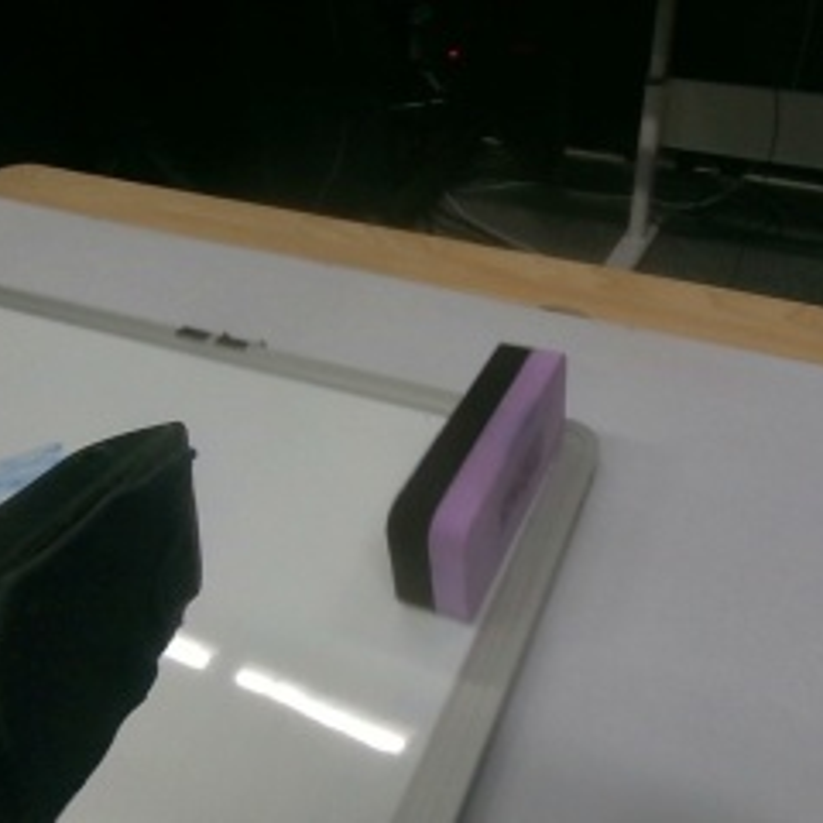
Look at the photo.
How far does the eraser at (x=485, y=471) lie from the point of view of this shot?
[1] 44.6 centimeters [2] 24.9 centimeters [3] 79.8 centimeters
2
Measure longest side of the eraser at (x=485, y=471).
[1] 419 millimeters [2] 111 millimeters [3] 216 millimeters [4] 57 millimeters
2
